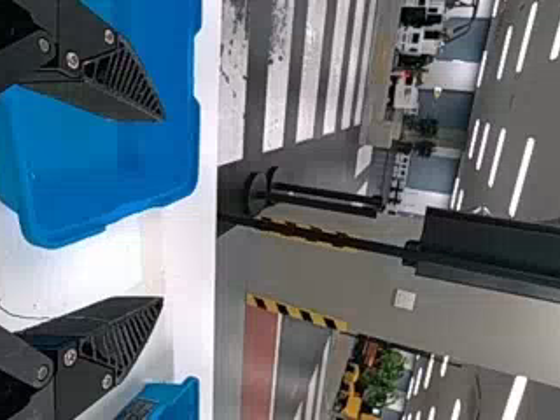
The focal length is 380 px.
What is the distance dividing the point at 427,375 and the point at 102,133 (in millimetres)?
9990

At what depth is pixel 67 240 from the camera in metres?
0.33

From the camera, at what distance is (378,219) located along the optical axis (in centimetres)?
290.7

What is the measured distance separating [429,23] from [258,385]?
25.734 ft

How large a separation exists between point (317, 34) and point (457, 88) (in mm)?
8226

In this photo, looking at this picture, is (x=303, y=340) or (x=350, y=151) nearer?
(x=303, y=340)

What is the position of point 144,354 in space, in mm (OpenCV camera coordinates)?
(-211, 226, 597)

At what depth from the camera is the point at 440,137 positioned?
10.75 meters

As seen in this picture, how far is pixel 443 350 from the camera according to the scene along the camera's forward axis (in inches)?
98.76

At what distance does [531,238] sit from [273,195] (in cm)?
161.7

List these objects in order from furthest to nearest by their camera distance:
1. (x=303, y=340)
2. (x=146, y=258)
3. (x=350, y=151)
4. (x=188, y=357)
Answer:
(x=350, y=151)
(x=303, y=340)
(x=188, y=357)
(x=146, y=258)

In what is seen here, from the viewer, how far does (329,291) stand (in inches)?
106.66

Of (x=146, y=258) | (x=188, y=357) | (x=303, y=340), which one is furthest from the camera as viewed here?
(x=303, y=340)

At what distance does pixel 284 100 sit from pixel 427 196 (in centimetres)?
930.8

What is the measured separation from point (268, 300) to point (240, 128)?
1.32 m

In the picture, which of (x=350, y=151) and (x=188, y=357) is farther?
(x=350, y=151)

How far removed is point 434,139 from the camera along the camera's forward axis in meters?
10.76

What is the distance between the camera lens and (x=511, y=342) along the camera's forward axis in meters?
2.32

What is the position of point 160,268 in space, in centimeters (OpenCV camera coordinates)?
(-18.5, 9.1, 59.4)

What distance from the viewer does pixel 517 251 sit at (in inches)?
61.53

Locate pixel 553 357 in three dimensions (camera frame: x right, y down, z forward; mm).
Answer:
(1680, 909, 2248)

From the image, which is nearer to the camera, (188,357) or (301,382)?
(188,357)

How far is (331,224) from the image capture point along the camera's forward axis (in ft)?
9.05
